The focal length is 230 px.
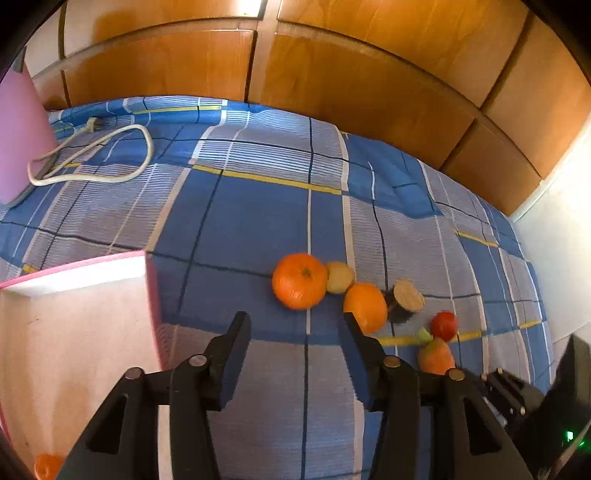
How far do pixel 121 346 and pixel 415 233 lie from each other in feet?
1.000

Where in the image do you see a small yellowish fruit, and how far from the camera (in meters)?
(339, 277), 0.170 meters

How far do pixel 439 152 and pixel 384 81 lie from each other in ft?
0.601

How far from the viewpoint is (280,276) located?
5.95 inches

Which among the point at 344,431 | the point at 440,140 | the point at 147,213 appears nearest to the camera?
the point at 344,431

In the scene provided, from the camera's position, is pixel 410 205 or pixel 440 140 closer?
pixel 410 205

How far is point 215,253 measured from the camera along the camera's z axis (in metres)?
0.173

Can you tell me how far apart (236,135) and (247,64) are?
4.88 inches

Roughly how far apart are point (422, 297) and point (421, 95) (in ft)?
1.034

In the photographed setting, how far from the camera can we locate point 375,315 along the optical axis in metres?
0.152

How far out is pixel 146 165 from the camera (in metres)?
0.196

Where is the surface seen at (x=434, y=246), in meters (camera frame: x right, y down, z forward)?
(0.171, -0.013, 0.237)

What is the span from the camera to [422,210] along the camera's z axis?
256mm

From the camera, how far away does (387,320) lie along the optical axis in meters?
0.180

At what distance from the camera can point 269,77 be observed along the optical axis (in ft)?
0.823

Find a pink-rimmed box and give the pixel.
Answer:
(74, 314)

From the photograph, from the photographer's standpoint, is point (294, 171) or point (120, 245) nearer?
point (120, 245)

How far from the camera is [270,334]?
15.2 centimetres

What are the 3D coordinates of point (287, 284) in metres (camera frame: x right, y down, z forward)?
(-0.004, 0.018, 0.148)
